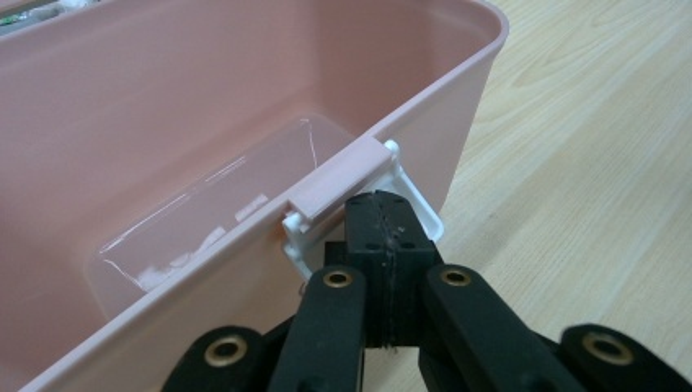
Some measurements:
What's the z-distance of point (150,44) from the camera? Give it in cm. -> Its depth is about 19.2 cm.
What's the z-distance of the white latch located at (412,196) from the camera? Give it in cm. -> Its depth is about 9.7 cm.
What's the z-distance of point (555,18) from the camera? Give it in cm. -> Its depth is about 38.5 cm.
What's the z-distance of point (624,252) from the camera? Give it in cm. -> Its depth is about 21.7 cm.
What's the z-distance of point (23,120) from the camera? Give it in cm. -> Its depth is about 16.9 cm.
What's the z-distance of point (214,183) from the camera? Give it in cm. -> Its depth is about 25.7 cm.
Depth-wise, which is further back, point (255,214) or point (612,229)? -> Probably point (612,229).
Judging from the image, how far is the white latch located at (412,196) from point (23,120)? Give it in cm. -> ~19.1 cm
